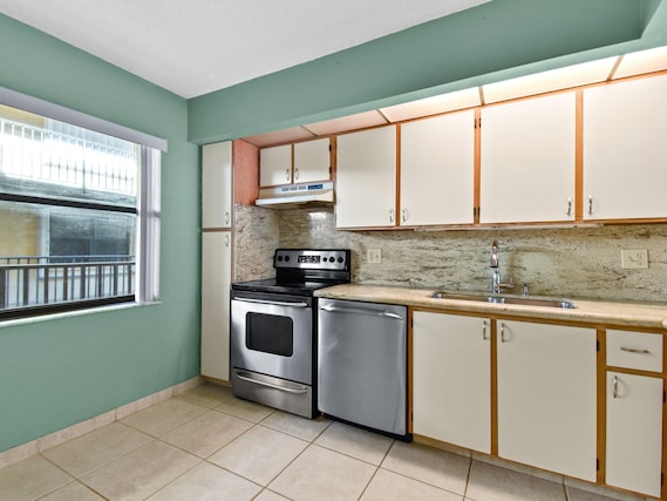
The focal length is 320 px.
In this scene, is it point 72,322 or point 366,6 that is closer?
point 366,6

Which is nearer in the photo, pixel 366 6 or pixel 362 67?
pixel 366 6

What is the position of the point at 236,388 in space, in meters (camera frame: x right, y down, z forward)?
(-0.81, 1.15, 2.63)

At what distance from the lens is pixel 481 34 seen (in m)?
1.74

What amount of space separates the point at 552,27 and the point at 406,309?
1.64 metres

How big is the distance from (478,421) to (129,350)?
2.42 m

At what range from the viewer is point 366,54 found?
6.73ft

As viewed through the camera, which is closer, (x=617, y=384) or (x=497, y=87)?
(x=617, y=384)

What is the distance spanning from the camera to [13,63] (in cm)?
178

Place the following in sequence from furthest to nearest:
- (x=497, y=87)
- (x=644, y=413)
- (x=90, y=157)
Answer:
(x=90, y=157) → (x=497, y=87) → (x=644, y=413)

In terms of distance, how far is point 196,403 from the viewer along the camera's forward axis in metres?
2.56

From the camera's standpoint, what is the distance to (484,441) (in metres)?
1.80

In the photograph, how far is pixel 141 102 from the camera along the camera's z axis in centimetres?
245

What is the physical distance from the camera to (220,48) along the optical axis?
208cm

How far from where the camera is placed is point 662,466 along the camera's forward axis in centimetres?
145

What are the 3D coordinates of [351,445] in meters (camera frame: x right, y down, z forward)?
(0.11, 1.24, 2.03)

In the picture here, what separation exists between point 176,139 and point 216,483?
2.54m

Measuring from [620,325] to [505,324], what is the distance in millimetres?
469

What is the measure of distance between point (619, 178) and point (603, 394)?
1.13 metres

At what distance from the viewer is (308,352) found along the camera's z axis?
2299 millimetres

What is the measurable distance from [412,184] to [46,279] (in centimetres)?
256

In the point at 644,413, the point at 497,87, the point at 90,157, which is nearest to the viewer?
the point at 644,413

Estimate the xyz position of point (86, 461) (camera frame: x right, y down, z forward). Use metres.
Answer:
(-1.44, 1.22, 1.82)
